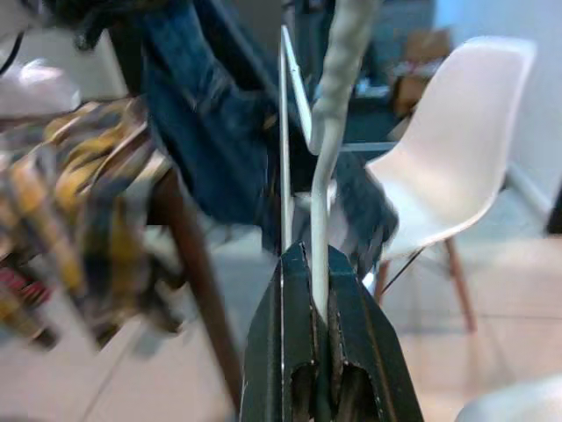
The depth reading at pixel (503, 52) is 84 centimetres.
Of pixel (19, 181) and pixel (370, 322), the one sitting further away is pixel (19, 181).
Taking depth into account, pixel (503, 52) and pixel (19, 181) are 103 centimetres apart.
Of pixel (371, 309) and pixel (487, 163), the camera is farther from pixel (487, 163).
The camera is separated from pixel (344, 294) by 8 centimetres.
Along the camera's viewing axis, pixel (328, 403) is 7 centimetres out.
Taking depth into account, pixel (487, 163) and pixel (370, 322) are 90 centimetres apart.
